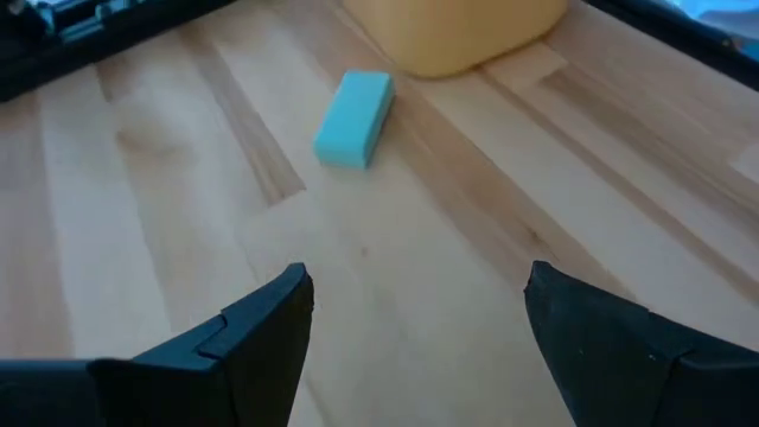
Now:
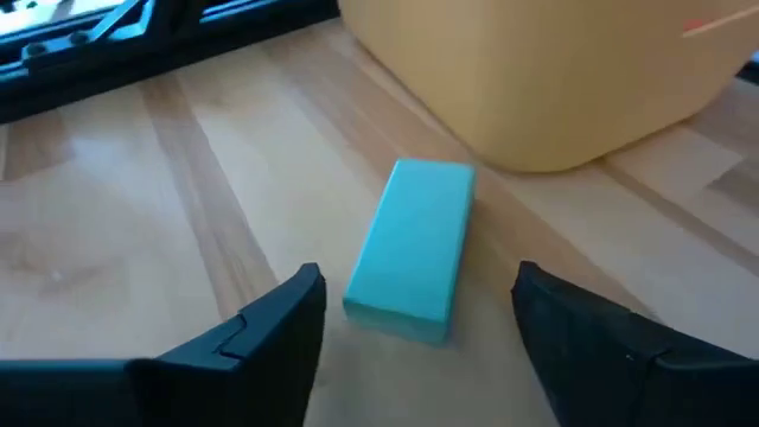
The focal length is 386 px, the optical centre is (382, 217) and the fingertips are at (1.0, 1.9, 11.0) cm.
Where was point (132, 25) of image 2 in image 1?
out of view
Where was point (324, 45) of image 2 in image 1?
out of view
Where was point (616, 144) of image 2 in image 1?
[489, 51]
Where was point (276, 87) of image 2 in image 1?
[271, 28]
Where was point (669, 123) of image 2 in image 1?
[530, 39]
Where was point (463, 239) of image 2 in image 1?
[381, 118]
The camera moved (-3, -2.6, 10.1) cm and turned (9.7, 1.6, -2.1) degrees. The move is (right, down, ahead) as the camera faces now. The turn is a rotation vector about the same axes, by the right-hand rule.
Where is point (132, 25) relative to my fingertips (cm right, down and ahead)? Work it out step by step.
Same point in image 1: out of view, so can't triangulate
Depth: about 21.5 cm
Right of the camera: about -14.2 cm
Down from the camera: about -10.9 cm
From the fingertips = (right, down, depth) - fingertips = (-14.2, -10.9, 21.5) - (1.0, 1.9, 11.0) = (-15.2, -12.8, 10.5) cm
Is that point where the fingertips would close? no
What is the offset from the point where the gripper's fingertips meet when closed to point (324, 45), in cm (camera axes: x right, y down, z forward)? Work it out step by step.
Same point in image 1: out of view, so can't triangulate
Depth: about 23.4 cm
Right of the camera = (x - centre x) * depth / focal length = (324 - 382) * 23.4 / 386 = -3.5 cm
Down from the camera = (y - centre y) * depth / focal length = (45 - 217) * 23.4 / 386 = -10.4 cm
From the fingertips = (right, down, depth) - fingertips = (-3.5, -10.4, 23.4) - (1.0, 1.9, 11.0) = (-4.5, -12.3, 12.4) cm
Is that point where the fingertips would close? no
